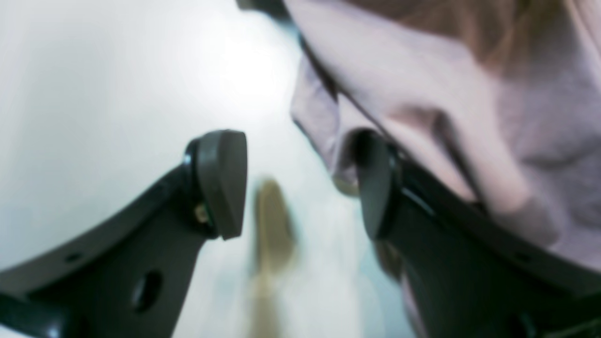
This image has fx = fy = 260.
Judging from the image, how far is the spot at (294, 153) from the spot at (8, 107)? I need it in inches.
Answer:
6.2 in
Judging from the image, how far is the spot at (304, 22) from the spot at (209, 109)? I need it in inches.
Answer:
2.5 in
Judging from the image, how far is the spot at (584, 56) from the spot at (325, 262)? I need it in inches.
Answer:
6.0 in
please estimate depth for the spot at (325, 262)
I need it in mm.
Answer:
123 mm
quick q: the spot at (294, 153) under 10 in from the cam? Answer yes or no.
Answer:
yes
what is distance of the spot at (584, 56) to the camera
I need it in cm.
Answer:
11.5 cm
